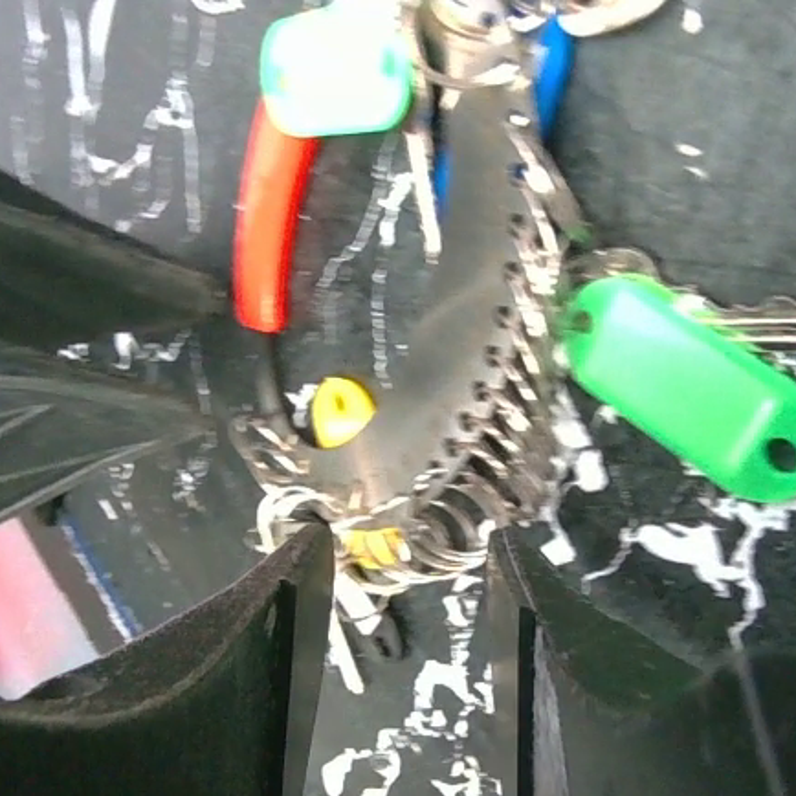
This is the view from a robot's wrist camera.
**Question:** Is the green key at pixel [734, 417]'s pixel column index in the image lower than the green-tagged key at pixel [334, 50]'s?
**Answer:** no

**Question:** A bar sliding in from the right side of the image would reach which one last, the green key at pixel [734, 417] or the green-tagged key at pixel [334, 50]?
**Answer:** the green-tagged key

